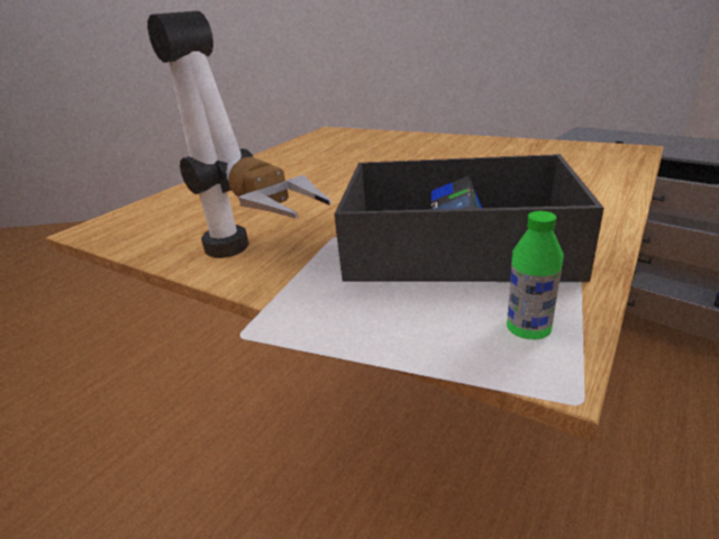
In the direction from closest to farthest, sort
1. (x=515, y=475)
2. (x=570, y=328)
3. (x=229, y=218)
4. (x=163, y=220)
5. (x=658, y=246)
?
(x=570, y=328)
(x=229, y=218)
(x=163, y=220)
(x=515, y=475)
(x=658, y=246)

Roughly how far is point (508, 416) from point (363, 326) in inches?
45.74

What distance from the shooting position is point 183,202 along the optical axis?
115.5cm

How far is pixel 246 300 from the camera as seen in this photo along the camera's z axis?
2.389 ft

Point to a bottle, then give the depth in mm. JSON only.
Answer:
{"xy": [535, 279], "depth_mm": 543}

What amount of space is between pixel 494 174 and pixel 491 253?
256mm

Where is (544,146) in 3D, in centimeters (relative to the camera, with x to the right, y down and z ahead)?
(52.7, -35.0, 130.9)

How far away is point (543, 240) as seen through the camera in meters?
0.530

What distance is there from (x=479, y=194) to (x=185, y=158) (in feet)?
1.794

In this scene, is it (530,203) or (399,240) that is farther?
(530,203)

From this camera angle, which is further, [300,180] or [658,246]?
[658,246]

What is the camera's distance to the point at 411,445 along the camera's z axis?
1522mm

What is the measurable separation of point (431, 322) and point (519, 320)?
11.6 cm

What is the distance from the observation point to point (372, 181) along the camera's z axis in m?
0.922

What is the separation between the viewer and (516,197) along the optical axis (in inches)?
35.31

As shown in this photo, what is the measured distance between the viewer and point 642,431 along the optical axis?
1.492m

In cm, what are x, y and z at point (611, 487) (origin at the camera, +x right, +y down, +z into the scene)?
(73.2, 63.4, 133.4)

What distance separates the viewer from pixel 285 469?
1.481 metres
